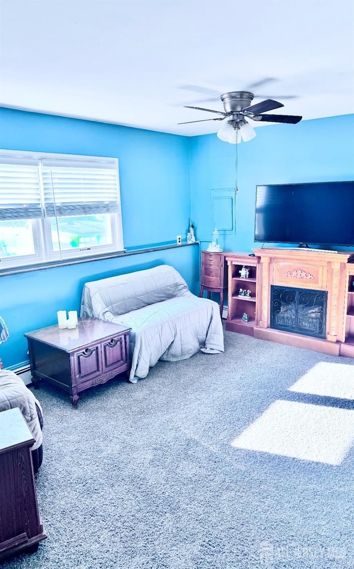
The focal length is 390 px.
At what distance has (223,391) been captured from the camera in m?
3.29

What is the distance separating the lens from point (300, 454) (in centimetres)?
246

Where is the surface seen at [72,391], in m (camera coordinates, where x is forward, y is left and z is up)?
(3.05, 0.82, -0.84)

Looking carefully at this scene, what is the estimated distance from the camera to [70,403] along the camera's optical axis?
10.4ft

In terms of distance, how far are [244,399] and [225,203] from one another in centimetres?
277

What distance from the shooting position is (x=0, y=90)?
9.07 ft

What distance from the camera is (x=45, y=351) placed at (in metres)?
3.23

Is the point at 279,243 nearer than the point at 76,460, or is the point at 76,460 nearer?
the point at 76,460

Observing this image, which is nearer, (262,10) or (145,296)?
(262,10)

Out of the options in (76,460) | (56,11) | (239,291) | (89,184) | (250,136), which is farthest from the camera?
(239,291)

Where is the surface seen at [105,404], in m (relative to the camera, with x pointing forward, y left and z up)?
(3.12, 0.57, -0.97)

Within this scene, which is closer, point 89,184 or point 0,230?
point 0,230

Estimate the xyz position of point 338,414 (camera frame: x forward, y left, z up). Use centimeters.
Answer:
(289, -120, -97)

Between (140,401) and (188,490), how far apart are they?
3.46 feet

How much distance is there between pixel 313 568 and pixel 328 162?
370cm

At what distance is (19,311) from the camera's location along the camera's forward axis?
3.42m

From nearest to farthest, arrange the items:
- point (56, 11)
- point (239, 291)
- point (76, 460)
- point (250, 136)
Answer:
point (56, 11), point (76, 460), point (250, 136), point (239, 291)

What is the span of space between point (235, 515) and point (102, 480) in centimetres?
79

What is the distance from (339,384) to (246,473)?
146 cm

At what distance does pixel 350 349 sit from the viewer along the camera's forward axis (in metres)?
3.89

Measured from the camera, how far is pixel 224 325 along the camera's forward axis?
497 cm

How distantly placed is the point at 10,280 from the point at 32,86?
1536 mm

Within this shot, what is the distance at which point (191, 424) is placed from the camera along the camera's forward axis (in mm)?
2812
